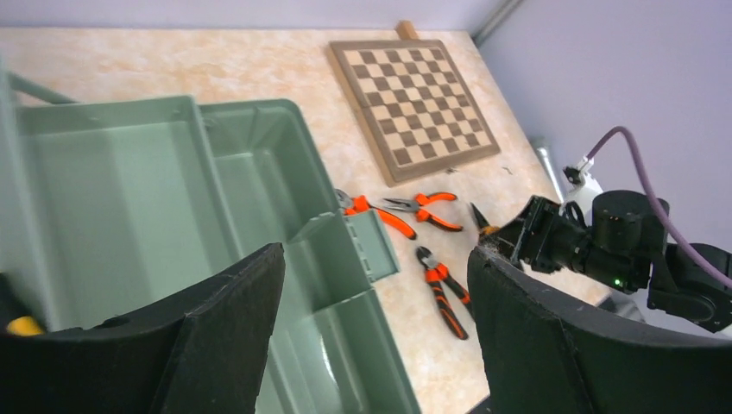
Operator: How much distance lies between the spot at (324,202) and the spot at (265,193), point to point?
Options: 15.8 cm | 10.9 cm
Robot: 10.9 cm
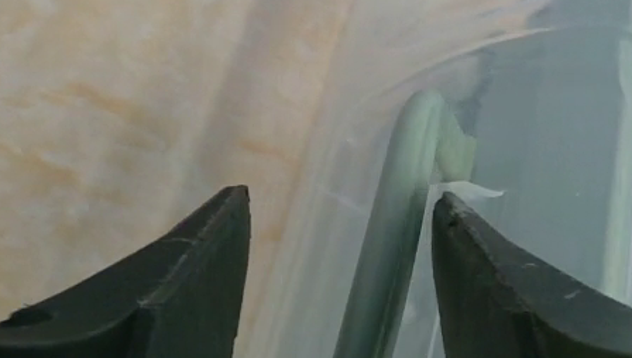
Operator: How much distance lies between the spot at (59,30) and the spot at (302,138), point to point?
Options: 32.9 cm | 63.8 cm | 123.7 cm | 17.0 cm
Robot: 17.0 cm
